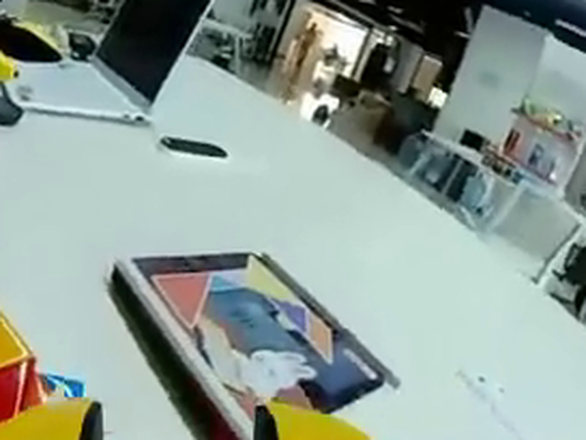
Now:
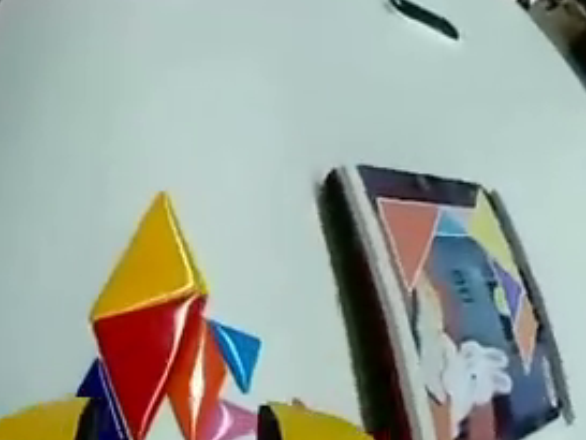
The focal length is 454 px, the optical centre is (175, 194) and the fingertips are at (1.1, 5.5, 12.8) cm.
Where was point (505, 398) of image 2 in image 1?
[312, 381]
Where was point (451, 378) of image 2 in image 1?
[249, 376]
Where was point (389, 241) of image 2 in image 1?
[167, 301]
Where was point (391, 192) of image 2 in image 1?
[164, 270]
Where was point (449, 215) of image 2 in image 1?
[221, 277]
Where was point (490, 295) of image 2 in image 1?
[273, 319]
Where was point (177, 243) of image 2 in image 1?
[6, 329]
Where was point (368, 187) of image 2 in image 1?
[143, 271]
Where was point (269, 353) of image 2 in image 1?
[90, 388]
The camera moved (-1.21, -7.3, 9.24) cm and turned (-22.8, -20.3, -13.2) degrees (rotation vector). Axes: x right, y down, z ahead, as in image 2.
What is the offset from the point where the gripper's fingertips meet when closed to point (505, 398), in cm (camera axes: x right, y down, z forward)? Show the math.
Same point in image 1: (312, 381)
Lens distortion: too large to triangulate
Depth: about 20.2 cm
Right of the camera: about 20.2 cm
Down from the camera: about 12.5 cm
From the fingertips = (right, down, depth) - fingertips = (20.2, 12.5, 20.2) - (1.1, 5.5, 12.8) = (19.1, 7.0, 7.4) cm
Between the fingers? no
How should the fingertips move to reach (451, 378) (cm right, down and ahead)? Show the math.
Same point in image 1: (249, 376)
Lens distortion: too large to triangulate
Depth: about 20.3 cm
Right of the camera: about 15.4 cm
Down from the camera: about 10.3 cm
From the fingertips = (right, down, depth) - fingertips = (15.4, 10.3, 20.3) - (1.1, 5.5, 12.8) = (14.3, 4.8, 7.5) cm
Between the fingers? no
